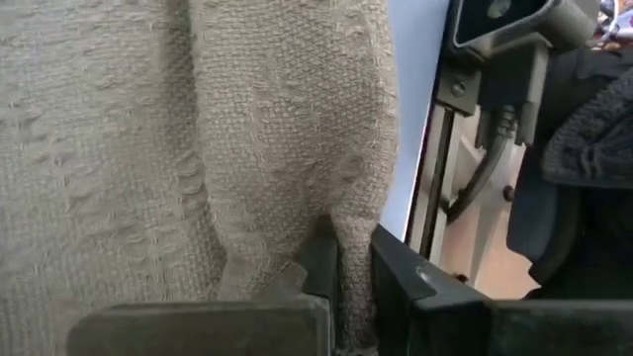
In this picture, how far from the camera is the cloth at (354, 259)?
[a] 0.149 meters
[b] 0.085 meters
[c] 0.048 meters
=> b
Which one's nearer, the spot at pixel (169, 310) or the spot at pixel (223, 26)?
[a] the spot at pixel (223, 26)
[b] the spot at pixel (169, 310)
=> b
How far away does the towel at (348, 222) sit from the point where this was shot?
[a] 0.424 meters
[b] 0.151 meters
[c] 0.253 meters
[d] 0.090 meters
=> d
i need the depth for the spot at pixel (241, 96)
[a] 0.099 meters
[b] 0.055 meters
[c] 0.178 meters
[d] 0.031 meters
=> a
